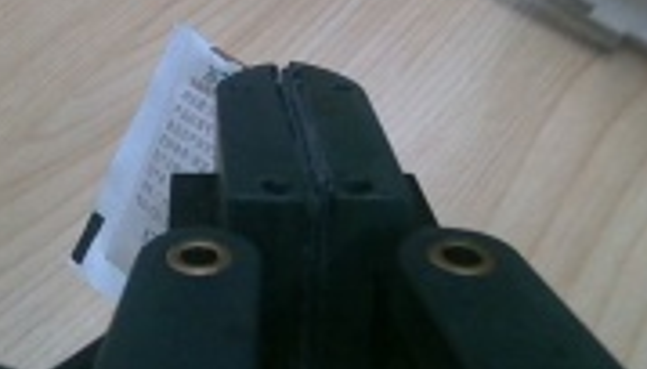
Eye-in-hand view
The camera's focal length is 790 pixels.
Question: Depth of the point at (634,247) from the viewer, in cm? Roughly is fine. Use a full sentence.
Answer: Looking through the camera, the point at (634,247) is about 20 cm away.

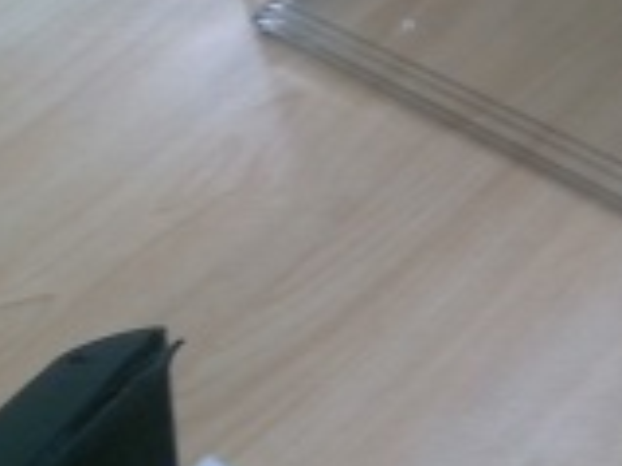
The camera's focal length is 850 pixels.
Question: Depth of the point at (56,37) from the viewer, in cm? Roughly is fine. Use a full sentence.
Answer: Looking through the camera, the point at (56,37) is about 32 cm away.

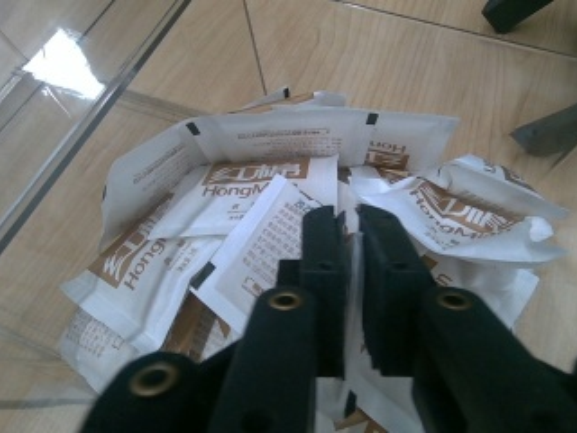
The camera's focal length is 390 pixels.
Question: Depth of the white printed packet at (262,244) from the viewer, in cm? Roughly is fine. Use a full sentence.
Answer: Looking through the camera, the white printed packet at (262,244) is about 13 cm away.

